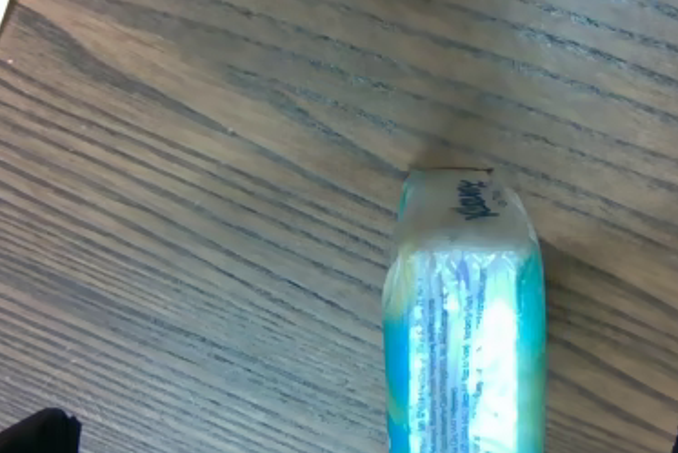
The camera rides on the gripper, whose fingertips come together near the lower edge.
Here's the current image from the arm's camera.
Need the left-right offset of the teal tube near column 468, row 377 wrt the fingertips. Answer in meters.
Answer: Estimate: 0.014 meters right.
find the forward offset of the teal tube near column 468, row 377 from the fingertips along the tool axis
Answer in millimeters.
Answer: The teal tube near column 468, row 377 is 12 millimeters ahead.
